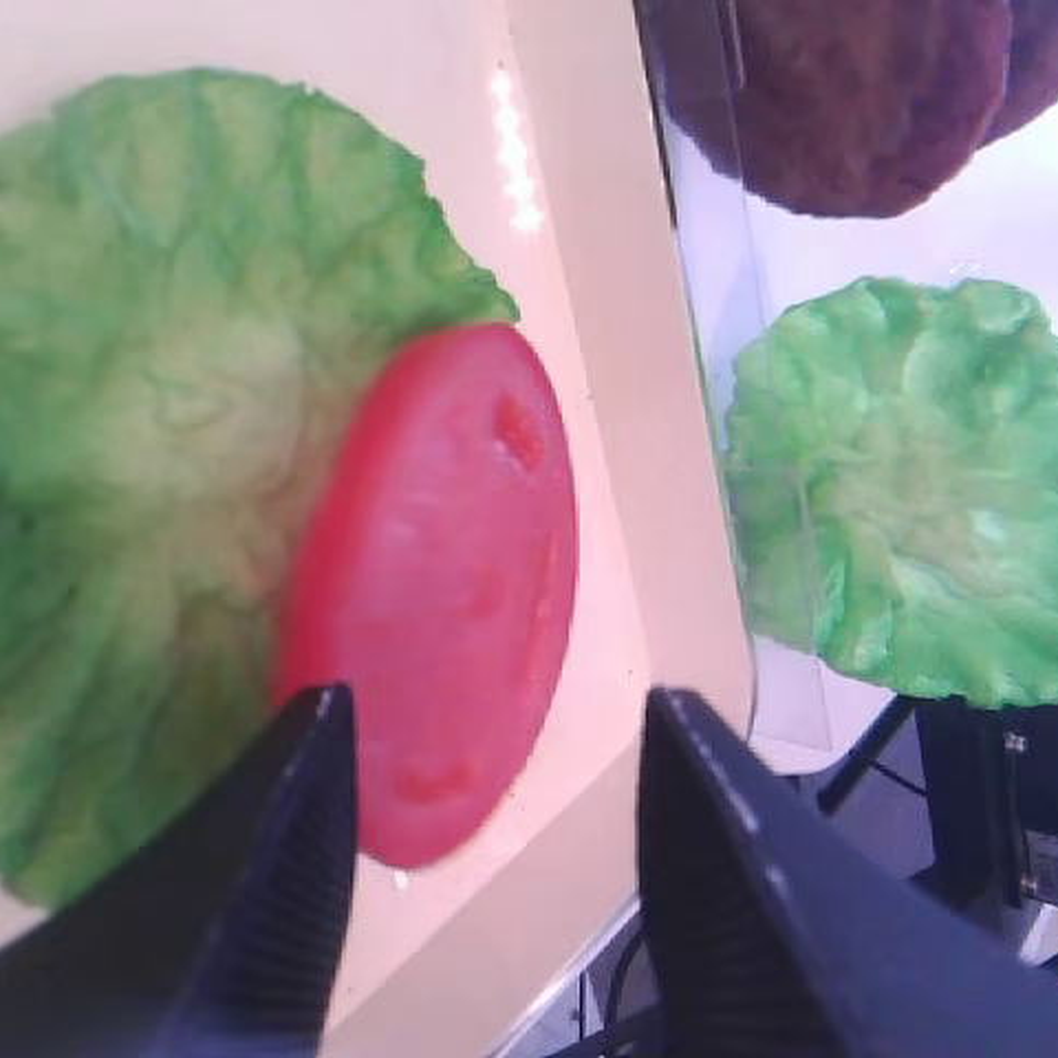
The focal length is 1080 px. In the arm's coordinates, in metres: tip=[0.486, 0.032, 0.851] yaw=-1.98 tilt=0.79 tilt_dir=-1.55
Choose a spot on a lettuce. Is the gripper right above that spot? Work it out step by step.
Lettuce: pixel (76, 441)
Where the gripper would land: (334, 675)
Offset right in the image ~ -0.026 m
Offset up in the image ~ 0.031 m
Image right, in the arm's axes = (cos(yaw), sin(yaw)) = (cos(-1.98), sin(-1.98)) = (-0.398, -0.917)
Image up, in the arm's axes = (-sin(yaw), cos(yaw)) = (0.917, -0.398)
Move = offset right * image right + offset up * image up = -0.026 * (-0.398, -0.917) + 0.031 * (0.917, -0.398) = (0.039, 0.012) m
New position = tip + move = (0.486, 0.032) + (0.039, 0.012) = (0.525, 0.044) m
Distance to move = sqrt(0.039**2 + 0.012**2) = 0.041 m
Lined up (within 0.02 m)? 0.041 >= 0.02, so no
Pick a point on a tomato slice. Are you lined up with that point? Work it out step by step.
Tomato slice: pixel (437, 583)
Where the gripper would land: (334, 675)
Offset right in the image ~ 0.018 m
Offset up in the image ~ 0.010 m
Image right, in the arm's axes = (cos(yaw), sin(yaw)) = (cos(-1.98), sin(-1.98)) = (-0.398, -0.917)
Image up, in the arm's axes = (-sin(yaw), cos(yaw)) = (0.917, -0.398)
Move = offset right * image right + offset up * image up = 0.018 * (-0.398, -0.917) + 0.010 * (0.917, -0.398) = (0.002, -0.020) m
New position = tip + move = (0.486, 0.032) + (0.002, -0.020) = (0.488, 0.012) m
Distance to move = sqrt(0.002**2 + (-0.020)**2) = 0.02010 m
Lined up (within 0.02 m)? 0.02010 >= 0.02, so no
